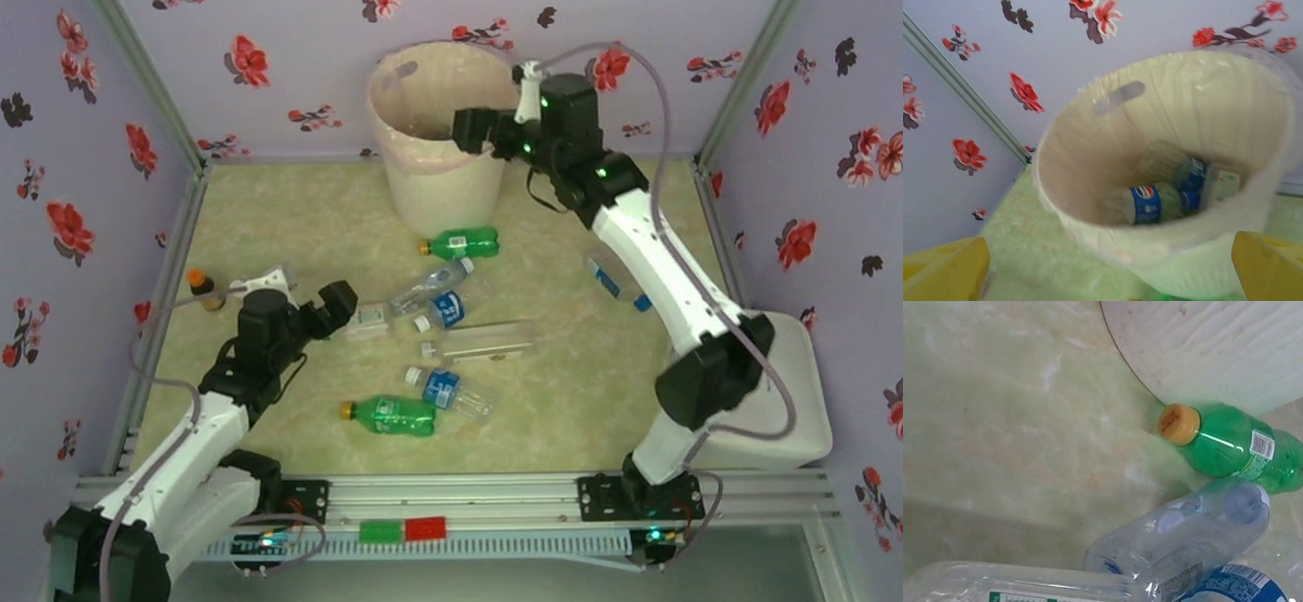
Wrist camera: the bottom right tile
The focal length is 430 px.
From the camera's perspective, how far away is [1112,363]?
0.366 metres

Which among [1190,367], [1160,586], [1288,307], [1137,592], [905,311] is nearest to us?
[1137,592]

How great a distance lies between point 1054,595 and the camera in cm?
18.2

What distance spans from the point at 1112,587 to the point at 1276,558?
0.162 metres

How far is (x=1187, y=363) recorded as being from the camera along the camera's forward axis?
0.345m

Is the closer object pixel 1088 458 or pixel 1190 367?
pixel 1088 458

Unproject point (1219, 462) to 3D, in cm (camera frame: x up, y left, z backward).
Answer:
(-0.9, -9.3, -34.6)

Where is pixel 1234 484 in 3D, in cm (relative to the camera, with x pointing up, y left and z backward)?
(-2.6, -10.2, -33.4)

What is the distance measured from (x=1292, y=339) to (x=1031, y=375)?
0.607 feet

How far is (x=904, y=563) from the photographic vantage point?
0.204 meters

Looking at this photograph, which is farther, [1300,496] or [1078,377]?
[1300,496]

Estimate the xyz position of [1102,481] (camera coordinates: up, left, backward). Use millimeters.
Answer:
(-21, 1, -306)

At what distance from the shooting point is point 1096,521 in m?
0.289

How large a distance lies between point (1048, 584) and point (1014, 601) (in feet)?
0.062

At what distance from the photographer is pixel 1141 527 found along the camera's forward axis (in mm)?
251

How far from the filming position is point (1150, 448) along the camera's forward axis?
35.3 centimetres

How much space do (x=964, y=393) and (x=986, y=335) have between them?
53mm

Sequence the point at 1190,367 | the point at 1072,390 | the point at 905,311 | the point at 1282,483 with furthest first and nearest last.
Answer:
the point at 1282,483
the point at 1190,367
the point at 1072,390
the point at 905,311

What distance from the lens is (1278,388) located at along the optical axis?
34.6 cm

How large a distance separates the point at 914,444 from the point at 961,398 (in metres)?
0.045

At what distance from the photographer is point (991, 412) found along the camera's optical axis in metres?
0.269

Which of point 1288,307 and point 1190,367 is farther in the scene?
point 1190,367

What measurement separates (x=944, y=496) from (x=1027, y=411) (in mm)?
87
